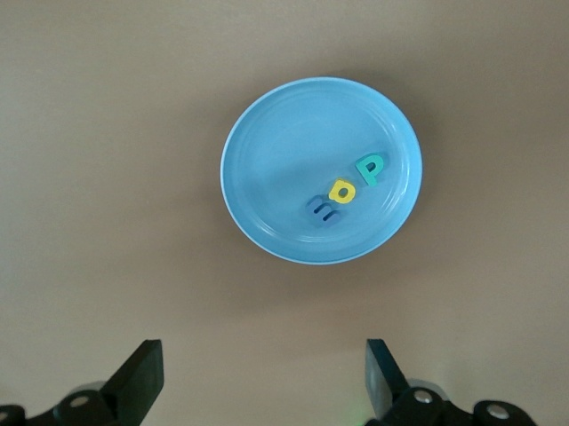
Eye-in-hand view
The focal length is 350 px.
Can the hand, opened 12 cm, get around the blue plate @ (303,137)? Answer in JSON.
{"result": false}
